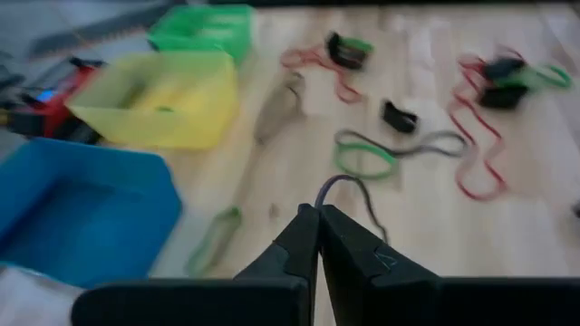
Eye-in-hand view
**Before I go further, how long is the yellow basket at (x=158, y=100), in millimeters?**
Maybe 209 millimeters.

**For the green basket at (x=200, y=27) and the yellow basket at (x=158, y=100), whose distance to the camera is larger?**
My answer is the green basket.

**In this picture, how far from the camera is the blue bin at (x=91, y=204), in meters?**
Depth: 0.337 meters.

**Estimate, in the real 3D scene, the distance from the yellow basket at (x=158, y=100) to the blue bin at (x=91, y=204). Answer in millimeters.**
About 188 millimeters apart.

